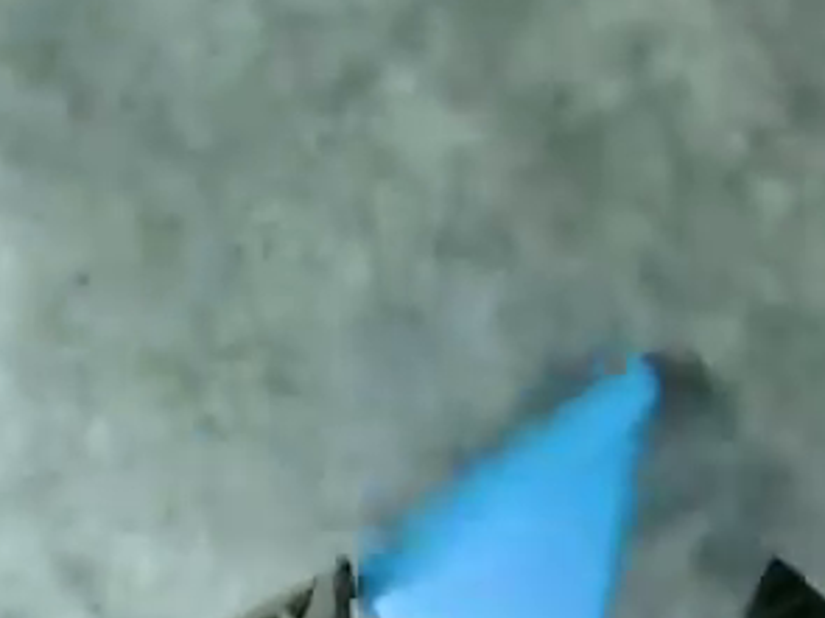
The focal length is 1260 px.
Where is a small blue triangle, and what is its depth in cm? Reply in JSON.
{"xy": [496, 580], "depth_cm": 11.9}
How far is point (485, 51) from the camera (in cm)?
10.9
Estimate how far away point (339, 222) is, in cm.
11.5
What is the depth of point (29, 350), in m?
0.12
